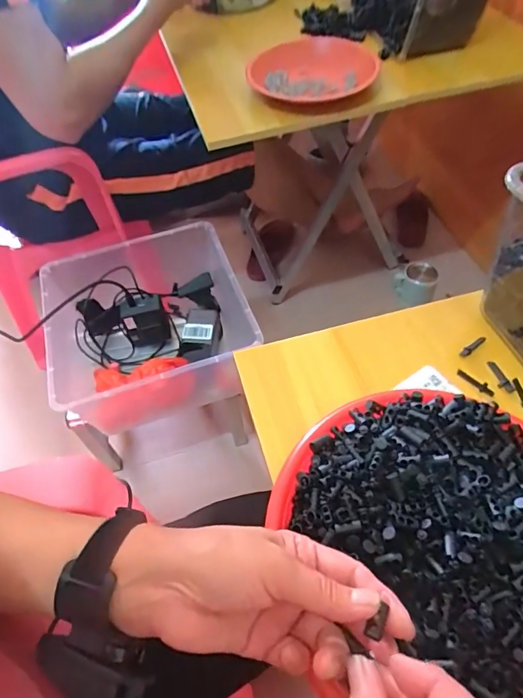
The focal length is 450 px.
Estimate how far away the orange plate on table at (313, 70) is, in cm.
70.4
